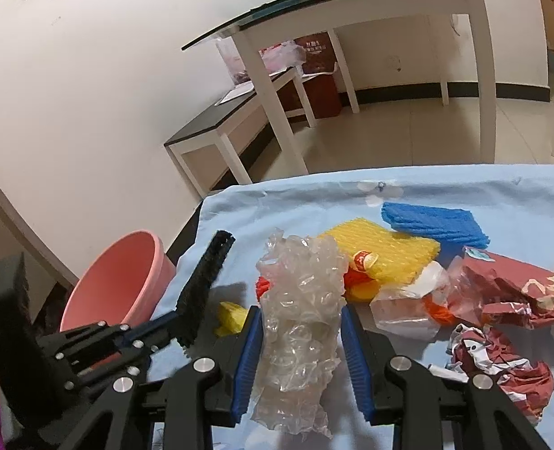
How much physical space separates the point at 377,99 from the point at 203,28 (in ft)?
3.965

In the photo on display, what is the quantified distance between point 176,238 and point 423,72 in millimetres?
1733

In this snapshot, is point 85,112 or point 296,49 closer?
point 85,112

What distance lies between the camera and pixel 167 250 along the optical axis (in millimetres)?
1111

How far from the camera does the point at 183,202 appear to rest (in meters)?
1.206

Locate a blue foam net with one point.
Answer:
[435, 221]

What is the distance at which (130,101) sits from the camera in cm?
93.3

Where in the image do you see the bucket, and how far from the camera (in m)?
[121, 279], 0.422 m

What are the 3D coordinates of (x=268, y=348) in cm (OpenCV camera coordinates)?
(-0.5, 5.6, 11.7)

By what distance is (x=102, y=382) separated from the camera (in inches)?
5.00

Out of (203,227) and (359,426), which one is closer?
(359,426)

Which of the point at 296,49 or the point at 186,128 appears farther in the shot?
the point at 296,49

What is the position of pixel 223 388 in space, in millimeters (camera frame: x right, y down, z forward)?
(-16, 45, 67)

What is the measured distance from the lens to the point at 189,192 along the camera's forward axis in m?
1.239

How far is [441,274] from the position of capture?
0.502ft

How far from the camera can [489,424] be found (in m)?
0.037

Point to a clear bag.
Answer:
(404, 311)

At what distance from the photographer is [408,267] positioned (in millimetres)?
155

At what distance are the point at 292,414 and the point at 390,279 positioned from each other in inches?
3.80

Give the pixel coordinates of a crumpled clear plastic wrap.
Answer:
(300, 298)

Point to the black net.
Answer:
(206, 289)

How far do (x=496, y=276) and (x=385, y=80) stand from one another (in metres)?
1.847

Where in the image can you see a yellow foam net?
[381, 248]
